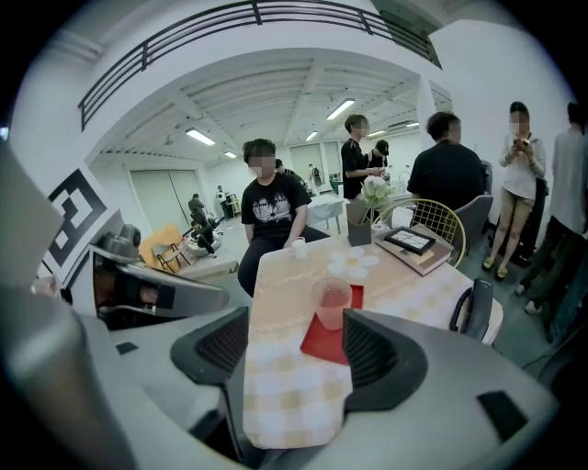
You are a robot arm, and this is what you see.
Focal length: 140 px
distance camera the surface at (208, 275)
Give it in feet.
Answer: 6 ft.
distance camera the surface at (203, 244)
Give it in feet.
Answer: 9 ft.
distance camera the surface at (265, 173)
Give it in feet.
Answer: 3 ft.
distance camera the surface at (208, 180)
Give it in feet.
Answer: 14 ft.
distance camera the surface at (202, 124)
Give it in feet.
Answer: 7 ft.
Estimate how far the surface at (265, 173) lies from the surface at (193, 313) in the physical scene. Give it in feet.
Answer: My estimate is 3 ft.
When you look at this photo, can you tell me which of the two, the surface at (275, 358) or the surface at (193, 313), is positioned farther away from the camera that took it?
Answer: The surface at (275, 358), by depth.
Roughly how far is the surface at (275, 358) from the surface at (208, 180) in the actual scene? Give it in feet.
Answer: approx 19 ft
